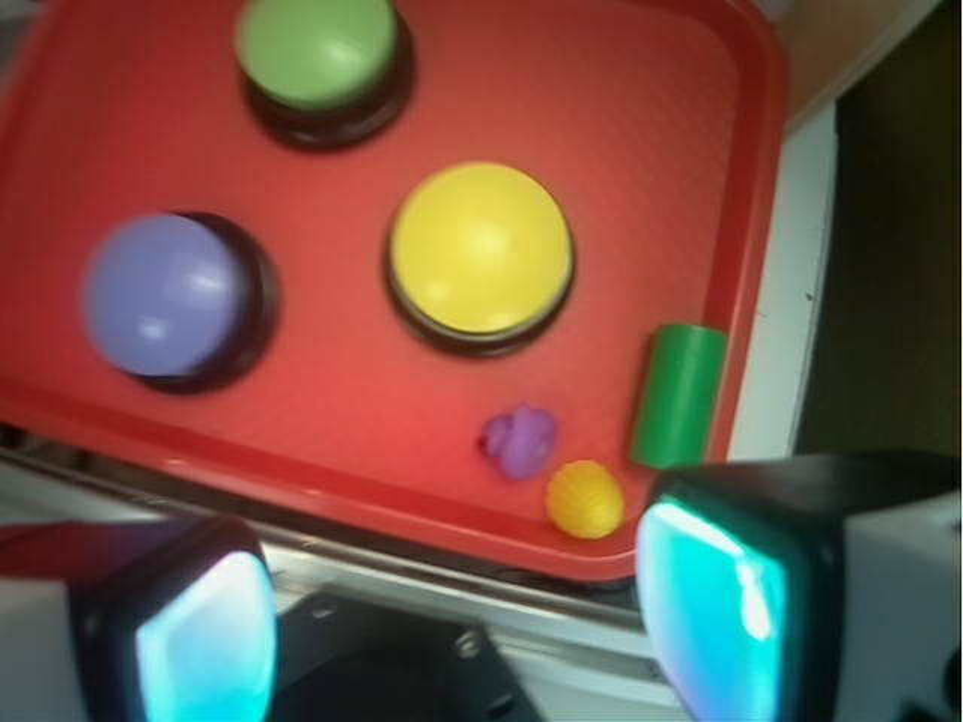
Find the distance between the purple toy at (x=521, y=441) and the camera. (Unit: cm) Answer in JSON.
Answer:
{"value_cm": 20.4}
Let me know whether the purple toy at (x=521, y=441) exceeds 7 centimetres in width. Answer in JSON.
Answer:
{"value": false}
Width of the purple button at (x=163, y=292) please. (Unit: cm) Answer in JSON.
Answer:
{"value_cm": 8.0}
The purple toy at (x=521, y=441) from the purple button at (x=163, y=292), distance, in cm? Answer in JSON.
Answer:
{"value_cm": 16.1}
